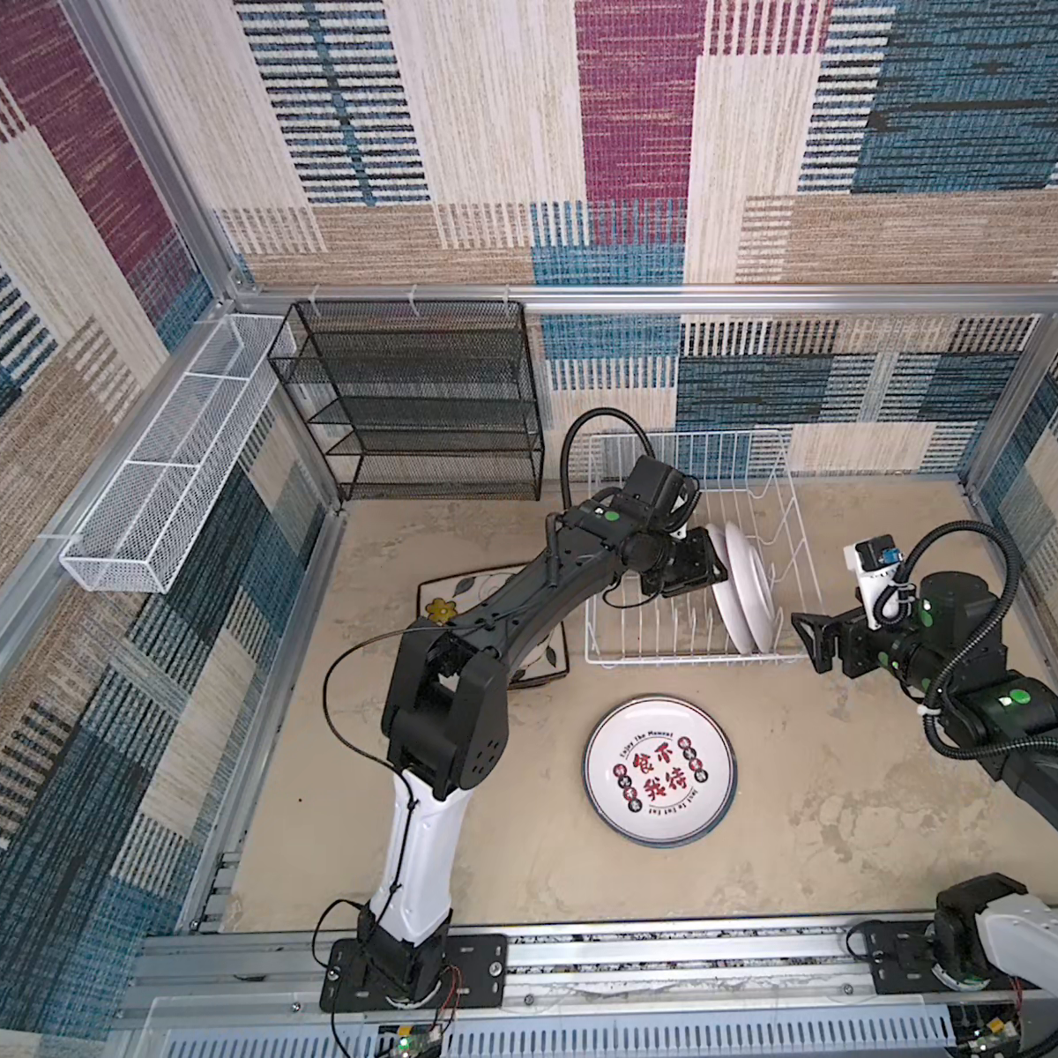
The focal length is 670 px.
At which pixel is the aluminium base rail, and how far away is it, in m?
(768, 991), 0.741 m
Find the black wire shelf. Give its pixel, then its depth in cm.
(403, 398), 111.2 cm
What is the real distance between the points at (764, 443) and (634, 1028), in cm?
89.4
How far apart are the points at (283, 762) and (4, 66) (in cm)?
81.2
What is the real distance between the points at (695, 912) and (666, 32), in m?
0.990
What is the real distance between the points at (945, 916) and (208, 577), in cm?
97.4
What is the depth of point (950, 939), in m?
0.668
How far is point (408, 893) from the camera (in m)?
0.611
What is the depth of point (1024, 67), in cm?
75.8
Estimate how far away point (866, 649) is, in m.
0.706
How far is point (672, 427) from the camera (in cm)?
117.9
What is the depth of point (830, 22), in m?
0.719
